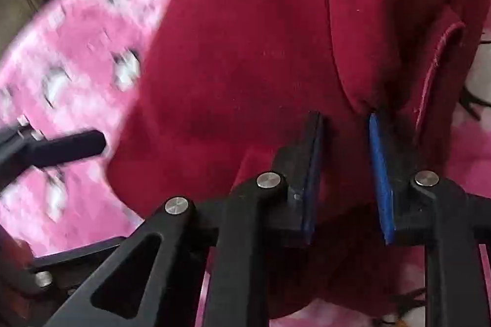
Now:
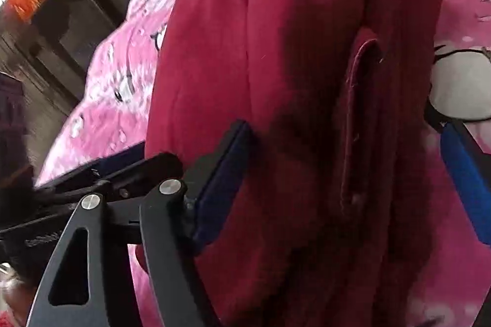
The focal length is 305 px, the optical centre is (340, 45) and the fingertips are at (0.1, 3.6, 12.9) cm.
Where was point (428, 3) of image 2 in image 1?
out of view
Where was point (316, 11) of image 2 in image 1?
out of view
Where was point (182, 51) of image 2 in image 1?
out of view
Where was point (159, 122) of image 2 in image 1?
[176, 43]
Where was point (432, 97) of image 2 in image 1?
[469, 76]
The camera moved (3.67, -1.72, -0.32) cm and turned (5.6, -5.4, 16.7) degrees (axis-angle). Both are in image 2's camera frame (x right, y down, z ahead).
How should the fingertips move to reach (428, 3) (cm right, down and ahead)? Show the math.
Match in image 1: out of view, so can't triangulate
Estimated depth ~ 15.6 cm
Right of the camera ~ 4.7 cm
Down from the camera ~ -2.3 cm
From the fingertips = (right, down, depth) - fingertips = (4.7, -2.3, 15.6) - (0.1, 3.6, 12.9) = (4.6, -5.9, 2.7) cm
Would the fingertips close on that exact spot? no
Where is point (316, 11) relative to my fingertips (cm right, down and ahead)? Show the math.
Match in image 1: out of view, so can't triangulate
Estimated depth ~ 11.8 cm
Right of the camera = (x - centre x) * depth / focal length = (316 - 340) * 11.8 / 305 = -0.9 cm
Down from the camera = (y - centre y) * depth / focal length = (11 - 45) * 11.8 / 305 = -1.3 cm
From the fingertips = (right, down, depth) - fingertips = (-0.9, -1.3, 11.8) - (0.1, 3.6, 12.9) = (-1.0, -4.9, -1.1) cm
Would the fingertips close on that exact spot? no
